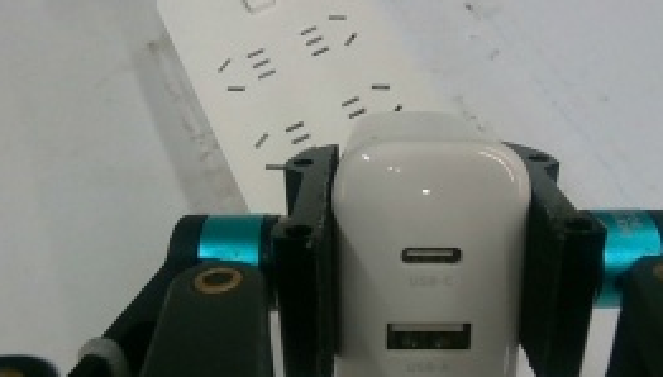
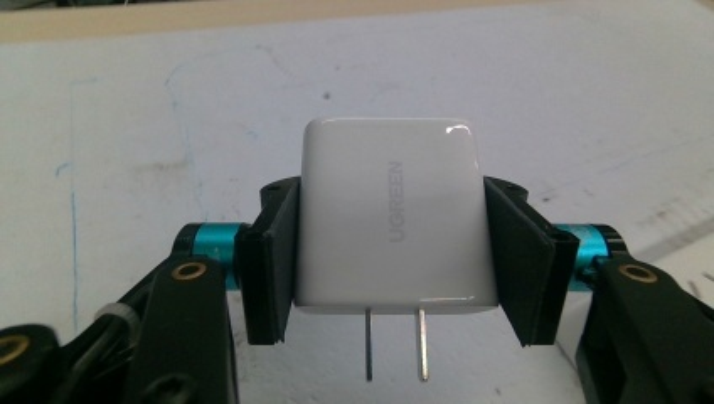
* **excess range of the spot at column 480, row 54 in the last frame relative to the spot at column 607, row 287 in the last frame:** 235mm
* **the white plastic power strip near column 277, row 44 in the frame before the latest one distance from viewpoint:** 245mm
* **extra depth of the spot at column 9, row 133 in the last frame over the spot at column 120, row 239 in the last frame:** 25mm
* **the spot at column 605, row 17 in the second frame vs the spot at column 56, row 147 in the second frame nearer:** the spot at column 56, row 147 in the second frame
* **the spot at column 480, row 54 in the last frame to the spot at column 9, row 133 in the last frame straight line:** 317mm
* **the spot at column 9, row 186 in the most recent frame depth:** 171mm
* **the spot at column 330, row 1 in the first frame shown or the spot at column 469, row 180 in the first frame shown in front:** the spot at column 469, row 180 in the first frame shown
